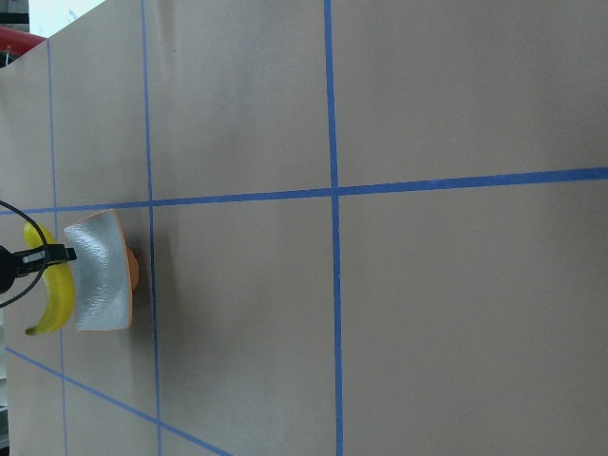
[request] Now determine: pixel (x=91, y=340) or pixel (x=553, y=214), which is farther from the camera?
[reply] Pixel (x=91, y=340)
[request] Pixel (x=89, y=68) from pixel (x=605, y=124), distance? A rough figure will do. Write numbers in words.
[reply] Ninety-one centimetres
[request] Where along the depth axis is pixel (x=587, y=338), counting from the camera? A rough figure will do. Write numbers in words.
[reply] Thirty-eight centimetres
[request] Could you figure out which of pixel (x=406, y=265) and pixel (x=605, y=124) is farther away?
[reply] Pixel (x=406, y=265)
